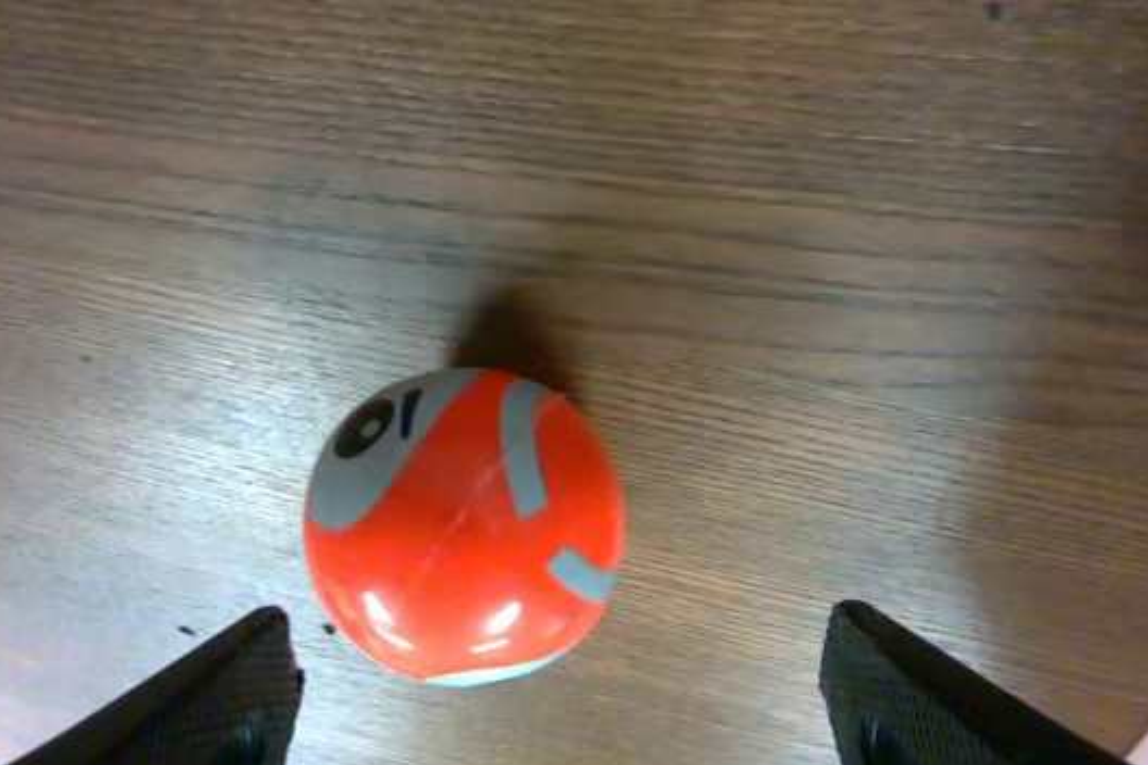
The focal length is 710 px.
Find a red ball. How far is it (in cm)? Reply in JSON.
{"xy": [466, 492], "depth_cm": 11.3}
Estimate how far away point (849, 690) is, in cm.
8.8
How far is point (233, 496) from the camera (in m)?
0.19
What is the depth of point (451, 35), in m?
0.12
